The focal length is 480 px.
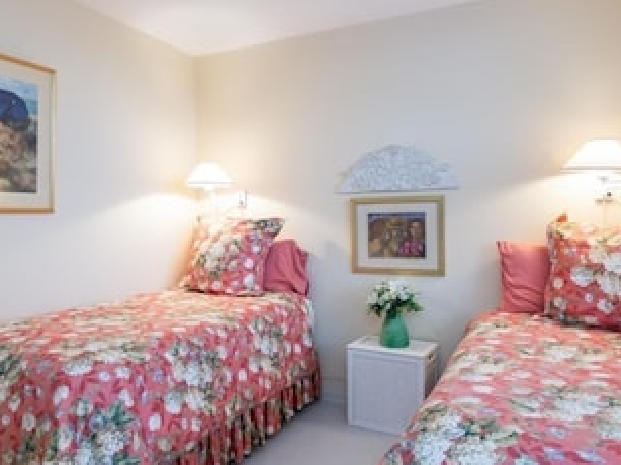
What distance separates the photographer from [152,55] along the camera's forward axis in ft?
10.6

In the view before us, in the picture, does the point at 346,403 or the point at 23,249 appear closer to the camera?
the point at 23,249

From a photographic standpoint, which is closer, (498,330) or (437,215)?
(498,330)

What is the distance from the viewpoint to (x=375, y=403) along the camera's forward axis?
276cm

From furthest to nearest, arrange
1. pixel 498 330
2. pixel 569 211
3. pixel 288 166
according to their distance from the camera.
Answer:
pixel 288 166
pixel 569 211
pixel 498 330

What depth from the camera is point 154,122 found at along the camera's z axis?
3237mm

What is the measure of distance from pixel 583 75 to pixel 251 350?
2.26m

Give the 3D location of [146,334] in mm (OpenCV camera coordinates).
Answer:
(-689, 423, 1965)

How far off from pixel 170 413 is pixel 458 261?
1856 millimetres

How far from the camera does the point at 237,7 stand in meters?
2.79

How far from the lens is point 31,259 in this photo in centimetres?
243

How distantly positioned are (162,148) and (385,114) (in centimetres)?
154

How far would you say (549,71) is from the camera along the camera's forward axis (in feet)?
8.83

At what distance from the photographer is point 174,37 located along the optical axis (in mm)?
3233

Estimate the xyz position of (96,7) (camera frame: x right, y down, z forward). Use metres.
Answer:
(-1.27, -1.32, 2.74)

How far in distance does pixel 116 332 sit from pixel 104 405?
476mm

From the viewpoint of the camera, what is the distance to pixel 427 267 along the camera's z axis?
2.99m

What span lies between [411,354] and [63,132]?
228 cm

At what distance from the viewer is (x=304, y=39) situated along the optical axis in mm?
3266

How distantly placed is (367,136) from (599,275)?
4.99 ft

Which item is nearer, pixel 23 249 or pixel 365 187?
pixel 23 249

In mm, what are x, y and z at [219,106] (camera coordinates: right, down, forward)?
(-696, -947, 3551)

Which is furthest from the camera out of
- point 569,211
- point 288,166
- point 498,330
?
point 288,166
